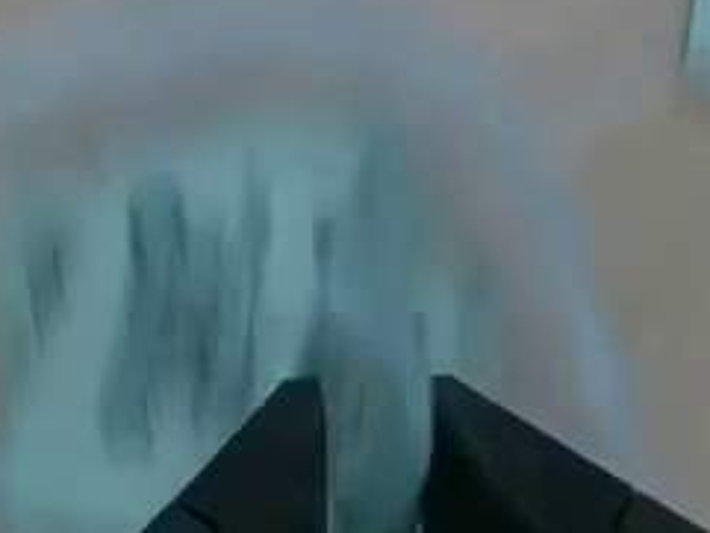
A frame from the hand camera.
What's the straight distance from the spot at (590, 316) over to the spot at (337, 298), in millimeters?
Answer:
45 millimeters
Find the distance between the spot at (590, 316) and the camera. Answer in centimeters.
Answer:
16.5 centimeters
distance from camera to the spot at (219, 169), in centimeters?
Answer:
15.2 centimeters
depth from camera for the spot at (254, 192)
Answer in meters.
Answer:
0.151 meters
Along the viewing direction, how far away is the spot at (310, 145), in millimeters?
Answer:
157 millimeters
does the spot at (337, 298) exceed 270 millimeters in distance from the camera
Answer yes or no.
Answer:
no
